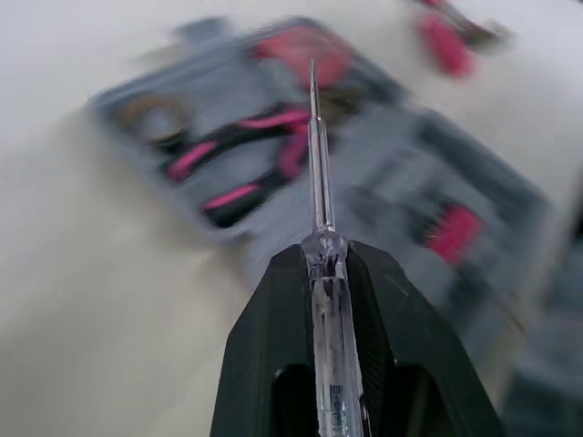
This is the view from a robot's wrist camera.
The distance between the lens and the spot at (x=242, y=164) is 206 millimetres.
The z-distance from the camera to the spot at (x=418, y=314) is 66 millimetres.
From the spot at (x=233, y=237) to the spot at (x=342, y=244) it is 93 millimetres.
Going straight from the spot at (x=252, y=269) to the spot at (x=418, y=314) covers 117 millimetres.
The real-world distance between the spot at (x=242, y=164) and the spot at (x=322, y=64) is approximately 115 millimetres.
The distance from the camera to the spot at (x=342, y=244) is 98 millimetres.
The spot at (x=252, y=269) lies at roughly 175 millimetres from the camera.
